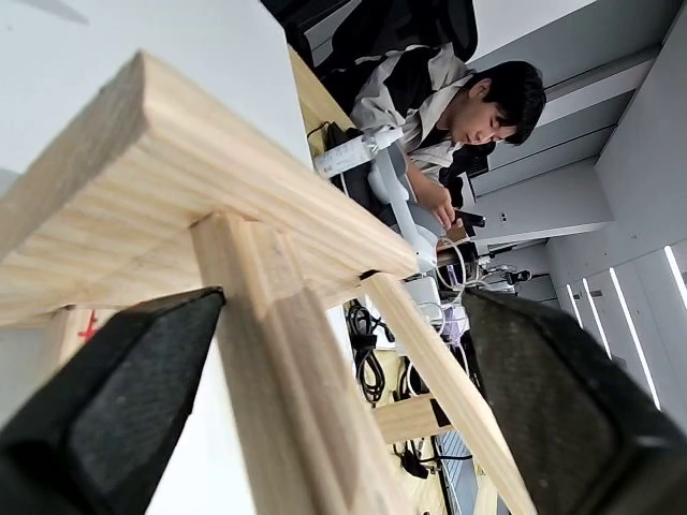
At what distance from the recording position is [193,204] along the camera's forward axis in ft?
0.318

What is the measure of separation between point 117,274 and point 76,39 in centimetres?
20.0

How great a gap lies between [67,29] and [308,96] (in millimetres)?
421

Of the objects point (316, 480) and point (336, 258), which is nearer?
point (316, 480)

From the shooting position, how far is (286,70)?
0.492 metres

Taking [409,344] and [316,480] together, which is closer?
[316,480]

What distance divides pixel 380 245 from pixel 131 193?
0.112m

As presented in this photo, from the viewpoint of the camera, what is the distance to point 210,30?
34.9cm

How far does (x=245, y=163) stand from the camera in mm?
92

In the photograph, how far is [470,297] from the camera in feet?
0.302

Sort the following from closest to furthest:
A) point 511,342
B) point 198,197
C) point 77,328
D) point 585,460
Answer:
point 585,460 < point 511,342 < point 198,197 < point 77,328

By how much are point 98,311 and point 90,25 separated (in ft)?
0.711

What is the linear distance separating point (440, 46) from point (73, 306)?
3.647 ft

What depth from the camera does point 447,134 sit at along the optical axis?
1.084m

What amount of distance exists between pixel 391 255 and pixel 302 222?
7.6cm

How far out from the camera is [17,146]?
16.5 centimetres

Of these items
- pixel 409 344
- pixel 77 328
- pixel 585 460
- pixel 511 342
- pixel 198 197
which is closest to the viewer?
pixel 585 460

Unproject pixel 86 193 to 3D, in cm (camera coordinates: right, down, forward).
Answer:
(-6.5, -2.1, 8.2)

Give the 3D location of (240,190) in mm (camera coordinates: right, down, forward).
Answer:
(-31, -26, 98)

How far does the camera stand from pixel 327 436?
8.3 centimetres

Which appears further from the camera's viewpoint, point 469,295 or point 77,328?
point 77,328

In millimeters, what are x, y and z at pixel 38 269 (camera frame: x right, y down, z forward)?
(-101, -2, 107)

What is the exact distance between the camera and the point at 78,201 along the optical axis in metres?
0.084
